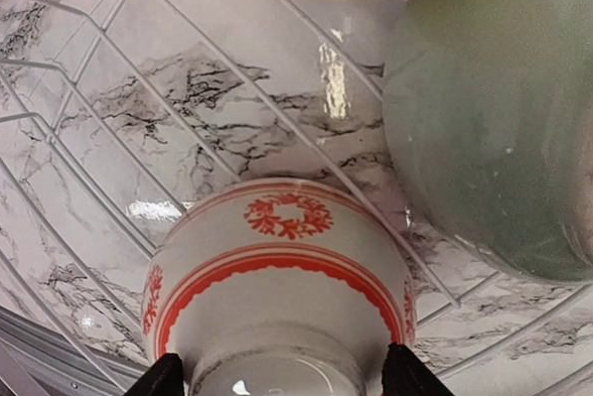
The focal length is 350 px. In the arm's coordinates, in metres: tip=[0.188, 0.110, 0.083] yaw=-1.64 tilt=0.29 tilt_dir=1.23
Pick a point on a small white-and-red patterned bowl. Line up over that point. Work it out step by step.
Small white-and-red patterned bowl: at (279, 290)
Going straight down, the gripper lands at: (280, 371)
Gap right in the picture ≈ -0.002 m
Gap up in the picture ≈ 0.024 m
Picture right, in the arm's axes = (cos(yaw), sin(yaw)) = (cos(-1.64), sin(-1.64)) = (-0.069, -0.998)
Picture up, in the arm's axes = (-sin(yaw), cos(yaw)) = (0.998, -0.069)
Move = gap right × picture right + gap up × picture up = -0.002 × (-0.069, -0.998) + 0.024 × (0.998, -0.069) = (0.024, 0.000) m
Target = tip + move = (0.188, 0.110) + (0.024, 0.000) = (0.212, 0.110) m
Length of the move = √(0.024² + 0.000²) = 0.024 m
Already lined up (within 0.02 m)? 0.024 ≥ 0.02, so no
